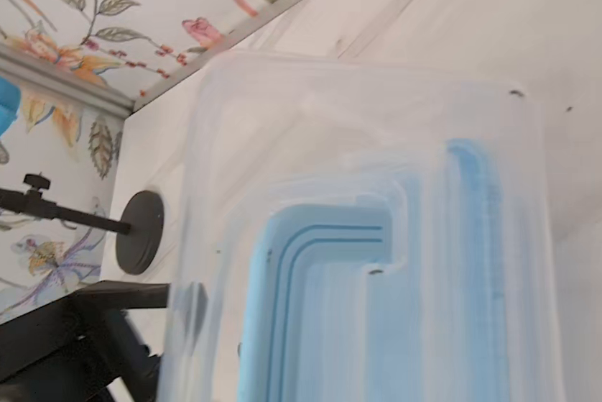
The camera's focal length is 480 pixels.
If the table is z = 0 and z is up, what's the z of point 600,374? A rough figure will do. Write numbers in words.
zero centimetres
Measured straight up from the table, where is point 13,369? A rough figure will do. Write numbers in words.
twenty-three centimetres
